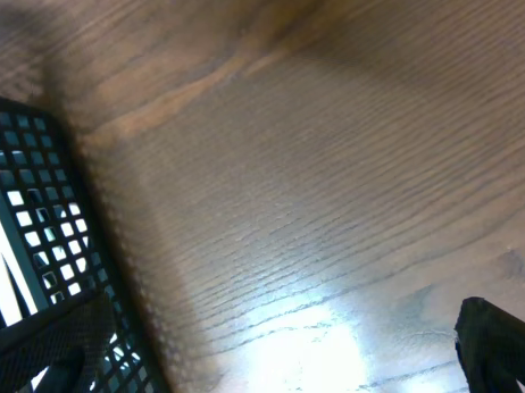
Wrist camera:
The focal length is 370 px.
[request] in gripper frame, up/down to the black basket at pixel 10,133? (in mm) Roughly is fine. Return JSON. Count down as positive.
[reply] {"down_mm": -10}
[request] How far left or right of the fingertips is the black basket at pixel 10,133? (in mm) Roughly is fine. Return JSON. Use signs: + is left.
[reply] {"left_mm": 163}
[request] How far forward of the tool tip is the black basket at pixel 10,133, along the tool axis? (in mm) Roughly is fine. Return JSON.
[reply] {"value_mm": 138}
